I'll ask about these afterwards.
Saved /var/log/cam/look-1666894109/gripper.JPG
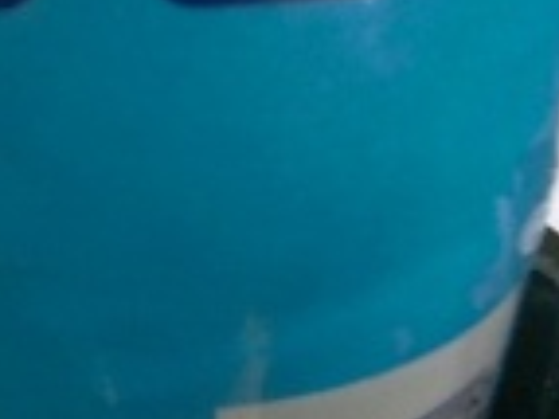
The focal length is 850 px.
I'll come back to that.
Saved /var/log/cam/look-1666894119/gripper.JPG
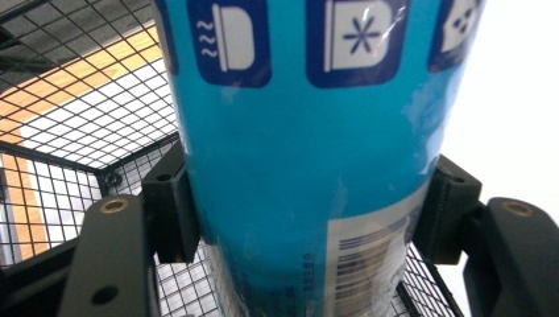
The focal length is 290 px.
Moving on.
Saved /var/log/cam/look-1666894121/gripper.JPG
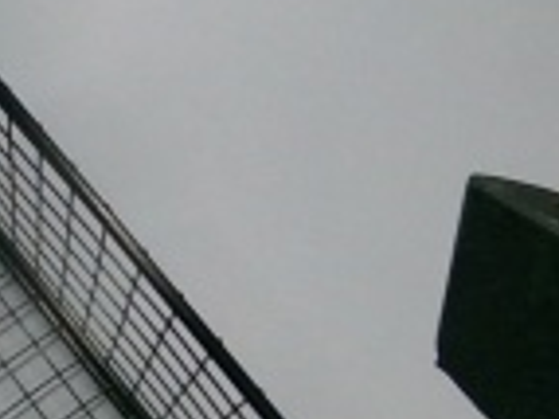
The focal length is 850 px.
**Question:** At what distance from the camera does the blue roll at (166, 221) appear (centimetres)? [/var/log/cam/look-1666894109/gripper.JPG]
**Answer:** 5.3

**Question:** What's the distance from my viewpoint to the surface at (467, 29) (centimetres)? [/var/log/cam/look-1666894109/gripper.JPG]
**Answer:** 5.5

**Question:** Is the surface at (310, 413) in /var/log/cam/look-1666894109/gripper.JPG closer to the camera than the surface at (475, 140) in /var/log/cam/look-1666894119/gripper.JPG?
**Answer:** Yep

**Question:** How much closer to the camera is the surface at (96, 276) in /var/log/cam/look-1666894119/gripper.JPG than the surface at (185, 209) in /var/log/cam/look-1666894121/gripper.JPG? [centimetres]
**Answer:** 25.3

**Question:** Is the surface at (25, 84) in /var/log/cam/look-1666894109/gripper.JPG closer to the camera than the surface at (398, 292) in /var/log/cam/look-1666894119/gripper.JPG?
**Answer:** Yep

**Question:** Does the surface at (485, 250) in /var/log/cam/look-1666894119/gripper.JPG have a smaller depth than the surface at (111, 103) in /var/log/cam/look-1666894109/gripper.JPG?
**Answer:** Nope

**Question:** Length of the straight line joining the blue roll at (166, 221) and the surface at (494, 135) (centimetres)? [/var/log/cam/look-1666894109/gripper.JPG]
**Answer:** 2.3

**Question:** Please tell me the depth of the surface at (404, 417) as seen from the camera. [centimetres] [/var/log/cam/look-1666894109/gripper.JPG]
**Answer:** 6.9

